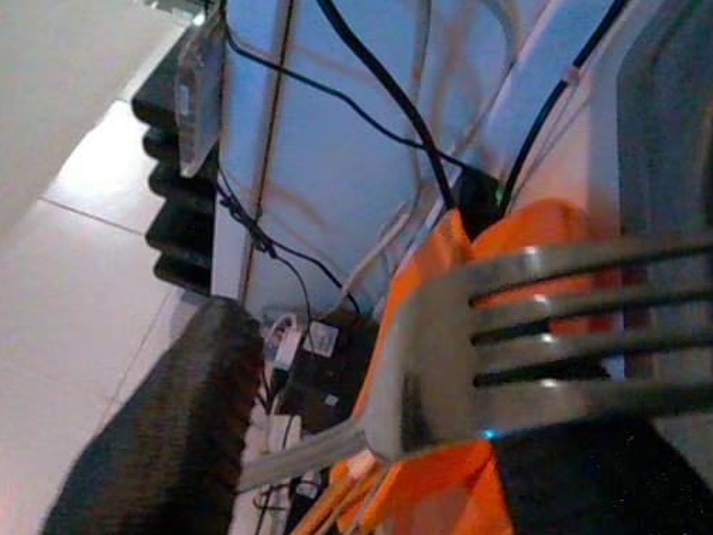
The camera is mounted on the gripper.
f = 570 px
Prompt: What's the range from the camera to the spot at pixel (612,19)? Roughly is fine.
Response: 13 in.

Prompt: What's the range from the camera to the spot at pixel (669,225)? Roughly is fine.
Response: 9 in.

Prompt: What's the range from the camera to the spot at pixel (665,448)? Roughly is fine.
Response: 3 in.

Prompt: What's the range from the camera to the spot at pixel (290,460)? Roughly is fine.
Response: 5 in.

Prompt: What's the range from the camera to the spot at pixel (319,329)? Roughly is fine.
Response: 26 in.

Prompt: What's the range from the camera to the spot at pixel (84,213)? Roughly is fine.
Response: 37 in.

